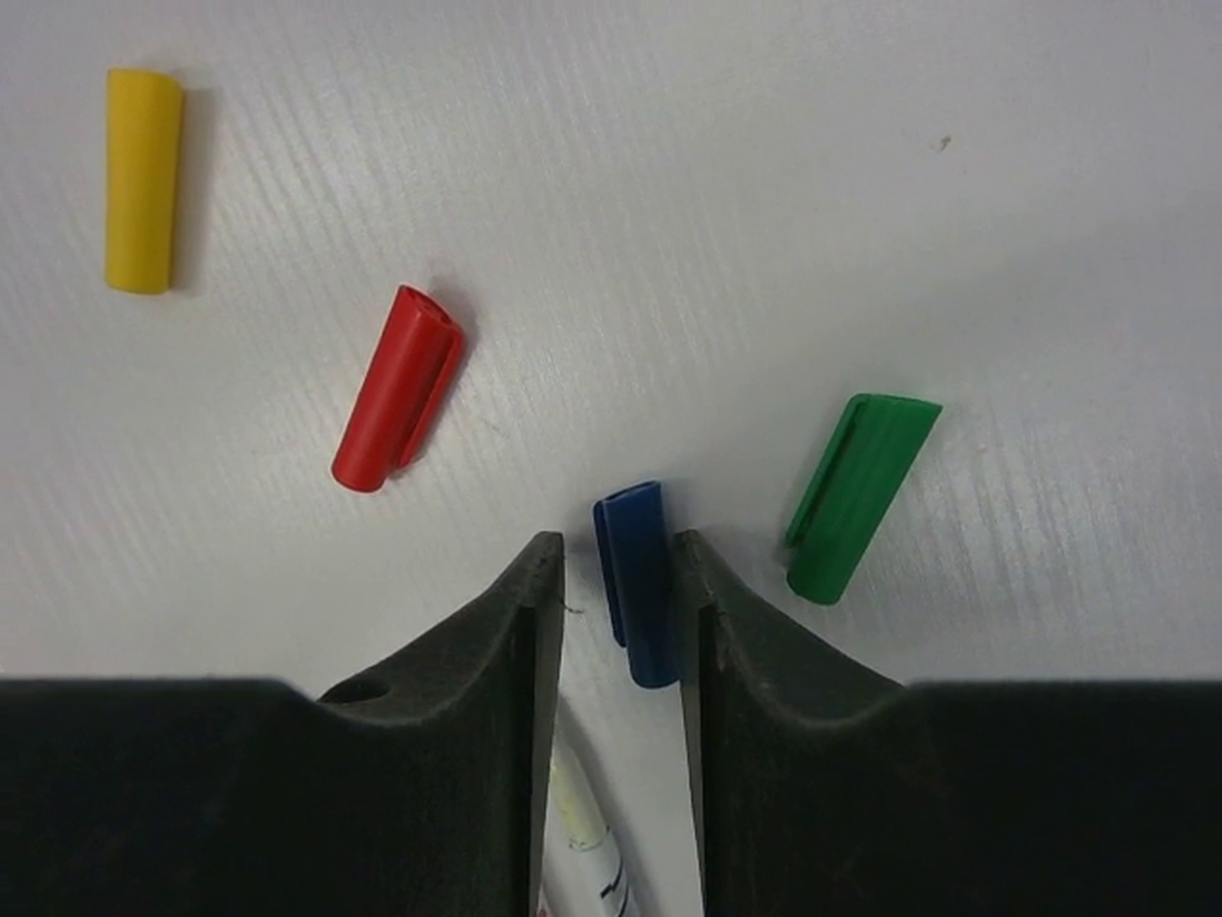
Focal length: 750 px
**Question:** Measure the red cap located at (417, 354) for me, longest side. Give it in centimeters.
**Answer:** Roughly 4 centimeters at its longest.

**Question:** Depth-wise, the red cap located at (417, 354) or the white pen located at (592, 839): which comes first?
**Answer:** The red cap, I think.

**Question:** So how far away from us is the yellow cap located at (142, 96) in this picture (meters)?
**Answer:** It's about 0.14 meters away.

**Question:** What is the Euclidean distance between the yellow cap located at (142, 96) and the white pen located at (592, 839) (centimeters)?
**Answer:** Approximately 18 centimeters.

